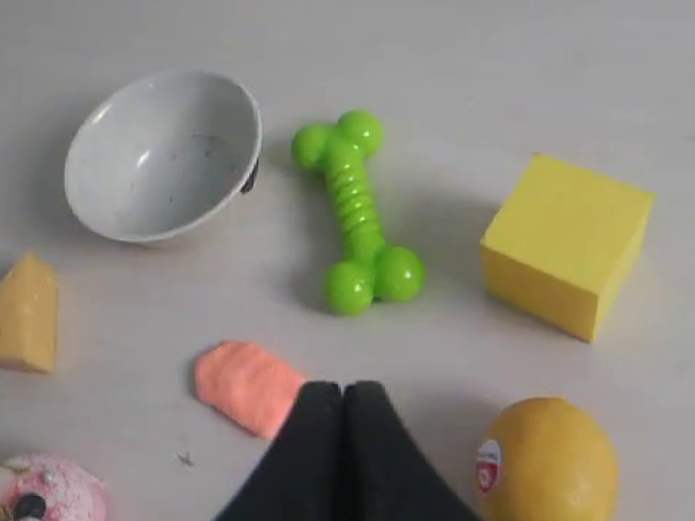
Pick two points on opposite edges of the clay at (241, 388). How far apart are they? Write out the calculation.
Physical size ≈ 4.2 cm
Opposite edges: (224, 415), (267, 350)
Size in pixels = √((267 - 224)² + (415 - 350)²) = 78 px
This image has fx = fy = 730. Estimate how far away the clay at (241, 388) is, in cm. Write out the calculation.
Distance from the camera = focal length · physical size / size in pixels = 730 · 4.2 / 78 = 39.3 cm
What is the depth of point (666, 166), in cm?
41.8
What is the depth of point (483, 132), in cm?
46.0
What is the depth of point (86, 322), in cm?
45.4
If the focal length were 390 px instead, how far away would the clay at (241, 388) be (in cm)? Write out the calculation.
Distance from the camera = focal length · physical size / size in pixels = 390 · 4.2 / 78 = 21.0 cm
